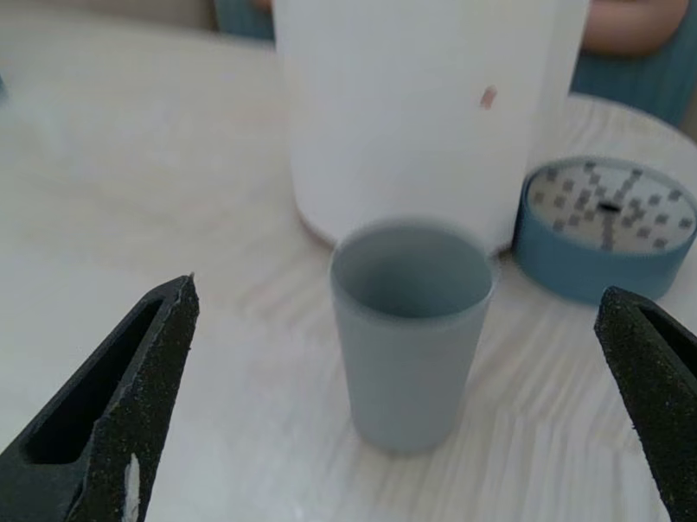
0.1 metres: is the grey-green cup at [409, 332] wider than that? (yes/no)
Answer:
no
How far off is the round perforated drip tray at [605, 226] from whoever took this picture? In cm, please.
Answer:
about 40.0 centimetres
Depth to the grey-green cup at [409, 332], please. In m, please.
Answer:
about 0.247 metres
